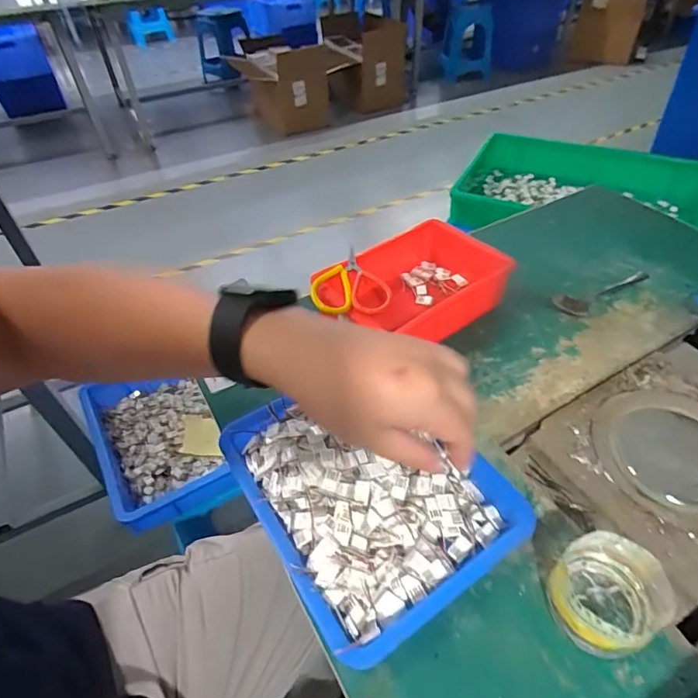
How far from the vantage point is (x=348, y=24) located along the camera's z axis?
2256 mm

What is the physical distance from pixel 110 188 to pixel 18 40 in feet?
1.799

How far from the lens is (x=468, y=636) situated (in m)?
0.305

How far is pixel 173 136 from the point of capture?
2152mm

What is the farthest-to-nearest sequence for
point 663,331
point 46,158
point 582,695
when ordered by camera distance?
1. point 46,158
2. point 663,331
3. point 582,695

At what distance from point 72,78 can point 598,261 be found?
94.37 inches

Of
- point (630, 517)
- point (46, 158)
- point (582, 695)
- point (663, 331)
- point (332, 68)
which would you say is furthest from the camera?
point (332, 68)

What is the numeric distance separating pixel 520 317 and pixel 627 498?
0.734 ft

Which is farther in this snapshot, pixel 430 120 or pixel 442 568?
pixel 430 120

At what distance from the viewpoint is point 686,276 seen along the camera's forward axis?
0.555m

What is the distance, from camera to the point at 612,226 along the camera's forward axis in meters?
0.635

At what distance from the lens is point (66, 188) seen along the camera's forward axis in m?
1.978

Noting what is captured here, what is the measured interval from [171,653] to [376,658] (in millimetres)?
288

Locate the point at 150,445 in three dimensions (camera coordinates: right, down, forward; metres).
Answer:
(-0.311, 0.152, 0.728)

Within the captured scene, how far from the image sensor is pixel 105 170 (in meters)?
2.023

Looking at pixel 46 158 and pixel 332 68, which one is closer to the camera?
pixel 46 158

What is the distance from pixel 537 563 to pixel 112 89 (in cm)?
256.4

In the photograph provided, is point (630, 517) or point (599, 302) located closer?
point (630, 517)

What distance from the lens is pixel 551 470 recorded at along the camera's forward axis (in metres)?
0.398

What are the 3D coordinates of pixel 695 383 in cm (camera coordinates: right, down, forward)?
(33.5, 3.4, 43.6)

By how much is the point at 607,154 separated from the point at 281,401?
0.839m

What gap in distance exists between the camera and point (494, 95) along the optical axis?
2485 mm

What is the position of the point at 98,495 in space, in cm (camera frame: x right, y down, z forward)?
(-55.0, 32.2, 101.6)
